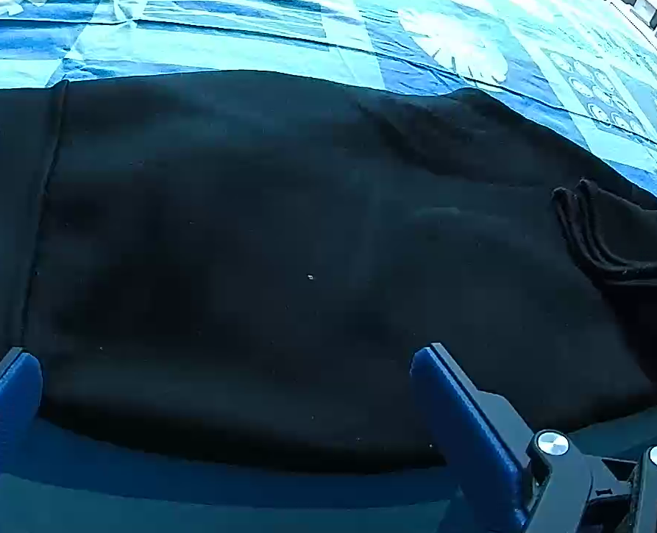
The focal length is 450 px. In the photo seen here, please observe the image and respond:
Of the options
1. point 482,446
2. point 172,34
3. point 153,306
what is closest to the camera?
point 482,446

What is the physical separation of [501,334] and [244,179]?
0.435ft

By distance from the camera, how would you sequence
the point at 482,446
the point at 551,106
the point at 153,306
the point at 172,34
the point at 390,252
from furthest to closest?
1. the point at 551,106
2. the point at 172,34
3. the point at 390,252
4. the point at 153,306
5. the point at 482,446

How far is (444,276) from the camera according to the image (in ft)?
0.654

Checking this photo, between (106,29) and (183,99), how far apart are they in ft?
0.452

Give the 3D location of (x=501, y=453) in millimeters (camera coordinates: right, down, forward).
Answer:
(35, 36, 78)

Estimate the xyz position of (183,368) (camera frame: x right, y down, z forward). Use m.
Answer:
(-0.047, 0.035, 0.144)

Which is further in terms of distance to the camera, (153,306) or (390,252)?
(390,252)

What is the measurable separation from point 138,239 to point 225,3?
25.5 centimetres

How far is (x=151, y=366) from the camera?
141 millimetres

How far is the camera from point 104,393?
13.1 cm

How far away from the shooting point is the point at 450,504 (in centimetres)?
17.9

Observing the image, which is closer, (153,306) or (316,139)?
(153,306)

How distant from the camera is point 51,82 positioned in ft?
0.707

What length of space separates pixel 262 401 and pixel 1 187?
0.135 m

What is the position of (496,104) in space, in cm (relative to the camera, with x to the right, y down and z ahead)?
(13.0, -11.4, 30.6)

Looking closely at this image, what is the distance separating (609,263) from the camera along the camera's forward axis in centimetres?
24.3

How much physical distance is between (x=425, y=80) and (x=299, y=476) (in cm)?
29.1

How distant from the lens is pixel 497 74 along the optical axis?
14.96 inches

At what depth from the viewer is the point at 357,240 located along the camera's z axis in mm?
192

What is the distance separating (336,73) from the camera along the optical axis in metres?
0.296

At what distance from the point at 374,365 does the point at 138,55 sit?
0.776 ft

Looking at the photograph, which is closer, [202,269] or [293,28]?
[202,269]
